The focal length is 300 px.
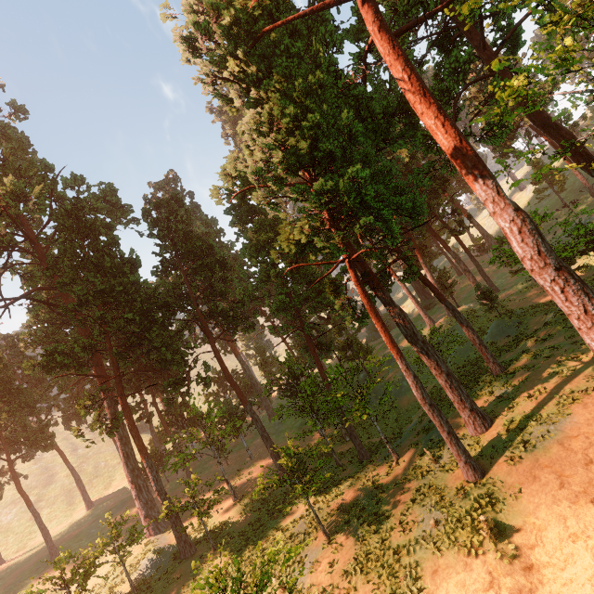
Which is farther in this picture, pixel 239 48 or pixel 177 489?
pixel 177 489

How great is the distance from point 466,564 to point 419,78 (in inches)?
718

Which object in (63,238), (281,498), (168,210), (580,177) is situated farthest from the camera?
(580,177)

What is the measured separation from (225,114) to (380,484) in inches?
2542

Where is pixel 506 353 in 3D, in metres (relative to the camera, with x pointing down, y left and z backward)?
(4.30, -16.03, -22.75)

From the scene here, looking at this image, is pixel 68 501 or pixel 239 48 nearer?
pixel 239 48

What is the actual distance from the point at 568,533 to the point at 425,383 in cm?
2222

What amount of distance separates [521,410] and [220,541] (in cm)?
2197

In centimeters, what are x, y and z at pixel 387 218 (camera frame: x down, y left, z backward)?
(-330, -381, -1250)

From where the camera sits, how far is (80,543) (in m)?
33.2

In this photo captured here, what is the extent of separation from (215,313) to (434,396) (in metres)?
22.1

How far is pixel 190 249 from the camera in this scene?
27750 millimetres

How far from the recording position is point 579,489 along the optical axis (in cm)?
1007

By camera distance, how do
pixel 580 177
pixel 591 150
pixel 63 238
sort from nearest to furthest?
pixel 63 238 → pixel 580 177 → pixel 591 150

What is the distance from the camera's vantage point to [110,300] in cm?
2500

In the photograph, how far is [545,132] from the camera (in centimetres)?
1596

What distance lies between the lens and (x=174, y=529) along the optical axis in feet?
72.1

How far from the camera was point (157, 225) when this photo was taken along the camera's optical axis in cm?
2830

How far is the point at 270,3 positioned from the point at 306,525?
98.4ft

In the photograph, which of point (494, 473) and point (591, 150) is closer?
point (494, 473)

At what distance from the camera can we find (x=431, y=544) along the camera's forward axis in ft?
38.4

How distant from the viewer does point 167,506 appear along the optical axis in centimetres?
2233

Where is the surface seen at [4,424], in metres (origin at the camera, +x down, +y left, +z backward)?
(14.15, 32.47, -32.94)
